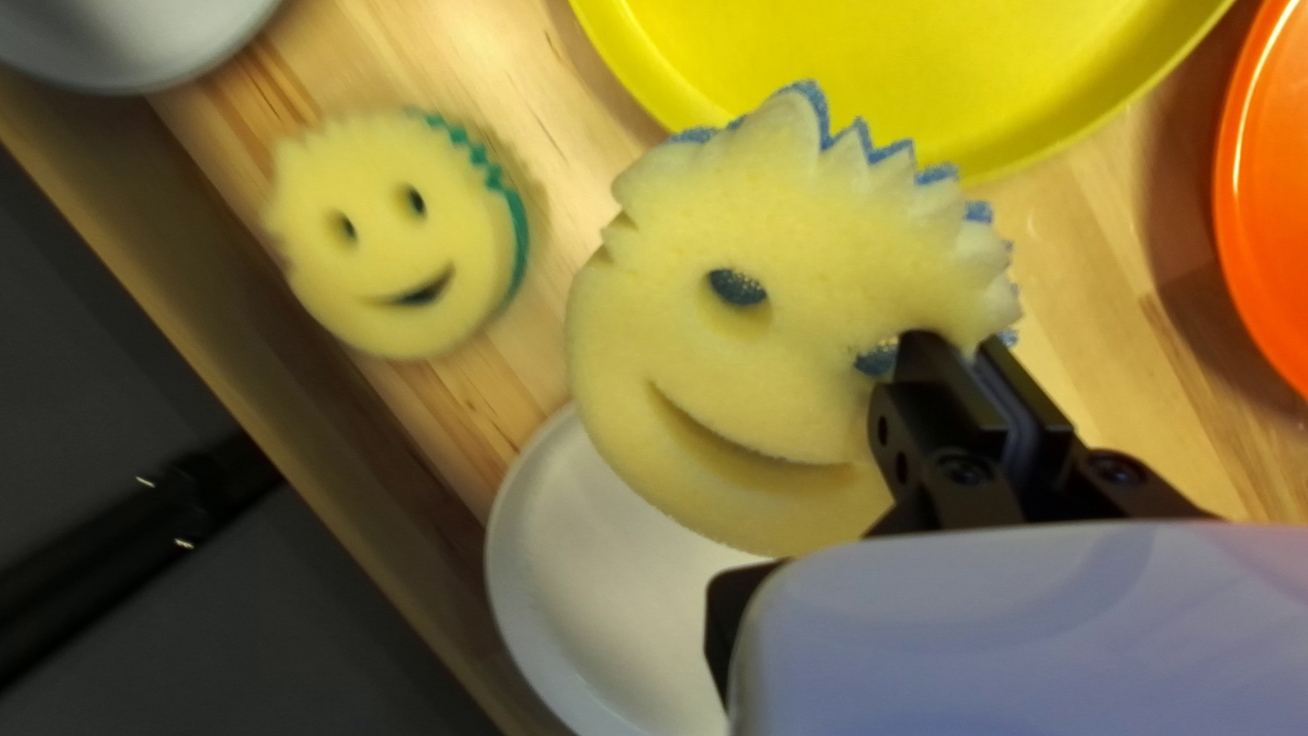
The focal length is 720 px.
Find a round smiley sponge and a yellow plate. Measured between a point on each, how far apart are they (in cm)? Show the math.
Round smiley sponge: at (392, 215), depth ~ 29.2 cm
Yellow plate: at (988, 78), depth ~ 26.9 cm
Gap across the image ~ 23.4 cm
Depth gap = 29.2 - 26.9 = 2.3 cm
Straight-line distance = sqrt(gap across the image**2 + depth gap**2) = sqrt(23.4**2 + 2.3**2) = 23.5 cm
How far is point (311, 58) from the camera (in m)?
0.31
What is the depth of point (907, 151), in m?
0.13
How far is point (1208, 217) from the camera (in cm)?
27.6
